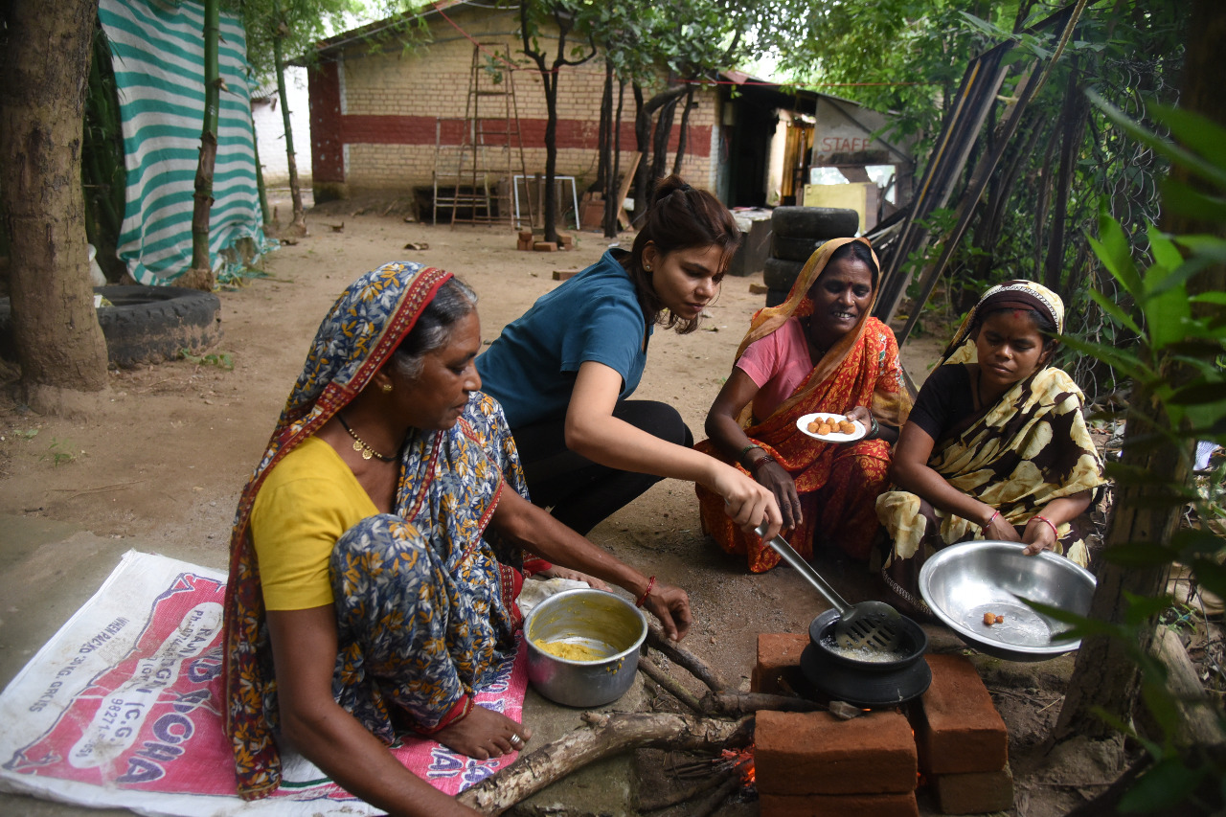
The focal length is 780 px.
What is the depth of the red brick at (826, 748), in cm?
163.1
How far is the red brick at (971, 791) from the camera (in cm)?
174.0
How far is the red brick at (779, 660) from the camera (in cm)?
199.1
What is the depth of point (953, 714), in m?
1.718
